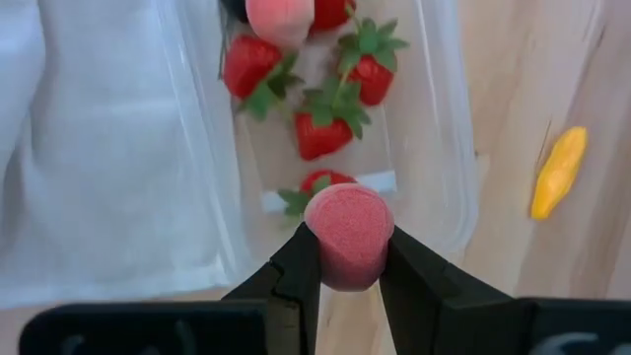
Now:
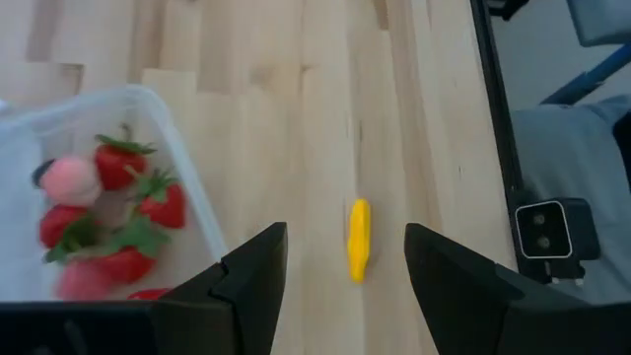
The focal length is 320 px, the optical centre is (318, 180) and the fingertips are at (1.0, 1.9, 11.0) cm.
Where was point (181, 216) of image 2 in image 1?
[384, 94]
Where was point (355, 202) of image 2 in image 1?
[575, 127]
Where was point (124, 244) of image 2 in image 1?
[335, 115]
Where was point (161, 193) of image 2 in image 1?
[385, 57]
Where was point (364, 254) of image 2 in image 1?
[561, 191]
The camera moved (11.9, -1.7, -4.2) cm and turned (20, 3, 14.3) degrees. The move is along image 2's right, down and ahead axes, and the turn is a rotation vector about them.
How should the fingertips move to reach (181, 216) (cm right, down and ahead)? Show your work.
In image 1: (384, 94)
Lens distortion: small
Without the rotation = (384, 94) rotated by (-20, -3, -14.3) degrees = (356, 196)
Shift in x = 356 − 181 = 175 px
Pixels from centre = 356 − 318 = 38 px
Depth = (focal length × move right − pixels from centre × move ahead) ÷ shift = (320 × 11.9 − 38 × (-4.2)) ÷ 175 = (3808 − (-159.6)) ÷ 175 = 3967.6 ÷ 175 = 22.7 cm
Right of the camera = (x − centre x) × depth ÷ focal length = (181 − 318) × 22.7 ÷ 320 = -9.7 cm
Down from the camera = (y − centre y) × depth ÷ focal length = (216 − 180) × 22.7 ÷ 320 = 2.6 cm
From the fingertips = (right, down, depth) − fingertips = (-9.7, 2.6, 22.7) − (1.0, 1.9, 11.0) = (-10.7, 0.7, 11.7) cm
Would the fingertips close on that exact spot? no
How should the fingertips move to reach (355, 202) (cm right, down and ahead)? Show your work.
In image 1: (575, 127)
Lens distortion: small
Without the rotation = (575, 127) rotated by (-20, -3, -14.3) degrees = (536, 182)
Shift in x = 536 − 355 = 181 px
Pixels from centre = 536 − 318 = 218 px
Depth = (focal length × move right − pixels from centre × move ahead) ÷ shift = (320 × 11.9 − 218 × (-4.2)) ÷ 181 = (3808 − (-915.6)) ÷ 181 = 4723.6 ÷ 181 = 26.1 cm
Right of the camera = (x − centre x) × depth ÷ focal length = (355 − 318) × 26.1 ÷ 320 = 3.0 cm
Down from the camera = (y − centre y) × depth ÷ focal length = (202 − 180) × 26.1 ÷ 320 = 1.8 cm
From the fingertips = (right, down, depth) − fingertips = (3.0, 1.8, 26.1) − (1.0, 1.9, 11.0) = (2.0, -0.1, 15.1) cm
Would the fingertips close on that exact spot? no
